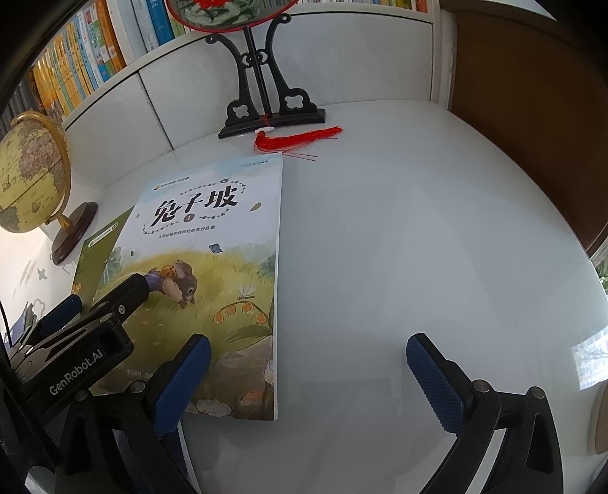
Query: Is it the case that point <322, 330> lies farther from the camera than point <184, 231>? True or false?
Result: False
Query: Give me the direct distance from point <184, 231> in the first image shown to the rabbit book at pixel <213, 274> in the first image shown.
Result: 54 mm
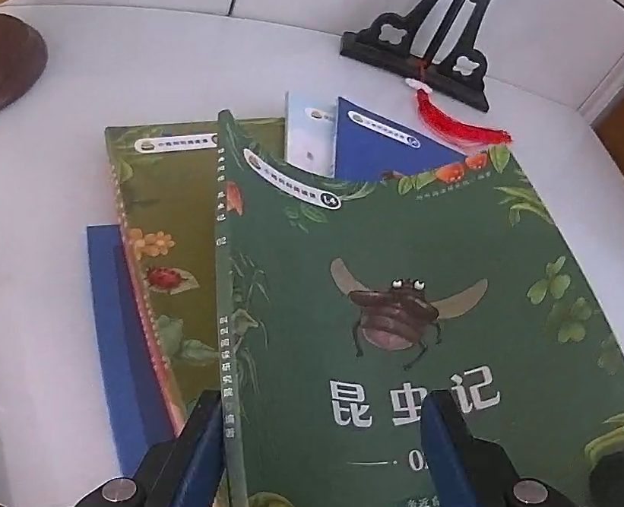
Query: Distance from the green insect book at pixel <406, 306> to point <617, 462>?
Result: 103 mm
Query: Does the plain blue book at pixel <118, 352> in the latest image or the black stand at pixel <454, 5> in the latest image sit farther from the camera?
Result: The black stand
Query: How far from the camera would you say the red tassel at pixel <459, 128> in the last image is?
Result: 383 mm
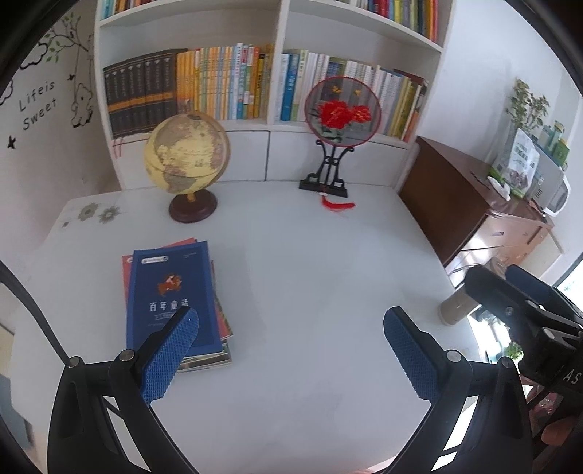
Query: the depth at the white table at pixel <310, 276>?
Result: 476 mm
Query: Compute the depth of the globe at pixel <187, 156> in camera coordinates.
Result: 383 mm
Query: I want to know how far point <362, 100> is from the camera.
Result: 464 mm
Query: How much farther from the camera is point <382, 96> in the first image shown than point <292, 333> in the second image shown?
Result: 149 mm
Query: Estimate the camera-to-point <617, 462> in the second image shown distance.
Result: 115 mm
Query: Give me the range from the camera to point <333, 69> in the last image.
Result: 484 mm
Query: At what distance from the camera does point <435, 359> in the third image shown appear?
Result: 62 mm
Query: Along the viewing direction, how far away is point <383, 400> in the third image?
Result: 312 mm
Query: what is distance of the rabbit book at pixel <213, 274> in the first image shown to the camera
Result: 137 mm
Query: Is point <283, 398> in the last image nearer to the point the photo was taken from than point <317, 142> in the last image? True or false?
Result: True
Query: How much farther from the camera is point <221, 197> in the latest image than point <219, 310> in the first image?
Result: 488 mm
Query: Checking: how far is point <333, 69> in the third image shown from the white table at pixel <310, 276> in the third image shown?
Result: 567 mm
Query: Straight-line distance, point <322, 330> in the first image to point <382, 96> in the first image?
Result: 393 mm
